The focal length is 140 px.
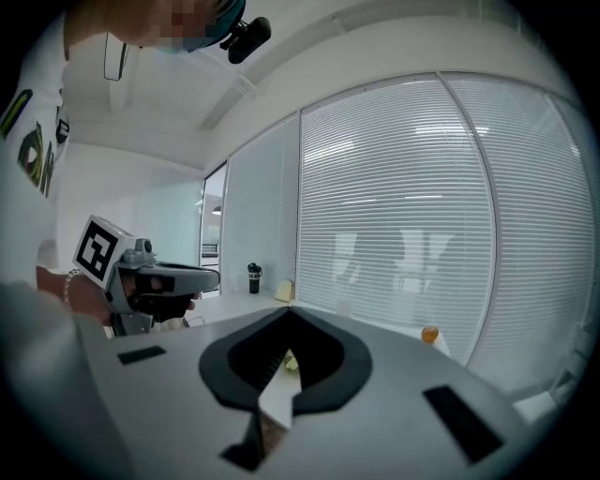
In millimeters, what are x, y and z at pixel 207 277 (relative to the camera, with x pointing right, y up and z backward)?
(-116, -51, -160)

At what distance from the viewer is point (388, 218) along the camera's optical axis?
623 millimetres

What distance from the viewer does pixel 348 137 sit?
0.754 meters

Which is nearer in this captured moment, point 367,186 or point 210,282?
point 210,282

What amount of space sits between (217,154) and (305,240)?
7.108ft

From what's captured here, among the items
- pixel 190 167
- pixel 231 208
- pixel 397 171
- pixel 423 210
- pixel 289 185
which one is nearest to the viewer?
pixel 423 210

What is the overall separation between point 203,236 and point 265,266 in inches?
68.07

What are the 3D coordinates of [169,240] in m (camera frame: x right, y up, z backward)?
(-2.031, -0.047, -1.775)

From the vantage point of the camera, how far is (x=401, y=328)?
0.510 m

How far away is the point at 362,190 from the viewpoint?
2.315ft

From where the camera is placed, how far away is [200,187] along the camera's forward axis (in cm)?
209.9

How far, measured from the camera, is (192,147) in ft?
6.586

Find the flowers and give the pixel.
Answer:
[292,363]

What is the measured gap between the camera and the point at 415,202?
0.546 meters

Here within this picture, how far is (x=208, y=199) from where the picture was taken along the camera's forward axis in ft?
7.337

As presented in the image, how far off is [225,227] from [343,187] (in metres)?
1.329

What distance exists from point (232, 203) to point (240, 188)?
18.9cm

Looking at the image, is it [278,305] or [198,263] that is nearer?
[278,305]
